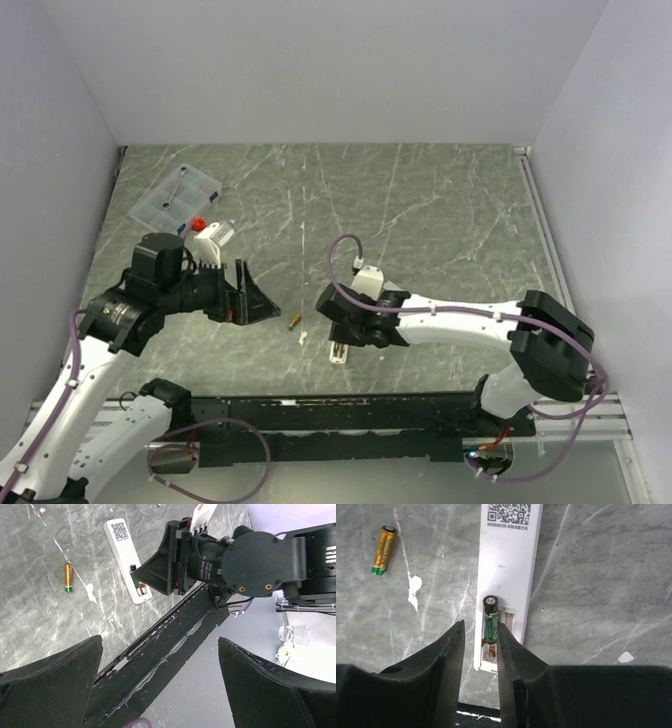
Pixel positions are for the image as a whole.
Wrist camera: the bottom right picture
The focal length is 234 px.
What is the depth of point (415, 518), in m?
0.179
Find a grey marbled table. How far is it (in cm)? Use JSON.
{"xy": [606, 577], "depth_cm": 15.3}
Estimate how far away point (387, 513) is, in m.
0.185
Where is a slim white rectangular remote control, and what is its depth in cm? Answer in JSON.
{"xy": [510, 551], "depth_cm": 14.4}
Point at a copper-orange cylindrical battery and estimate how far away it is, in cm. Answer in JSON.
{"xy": [383, 550], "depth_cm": 18.9}
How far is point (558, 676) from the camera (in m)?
0.033
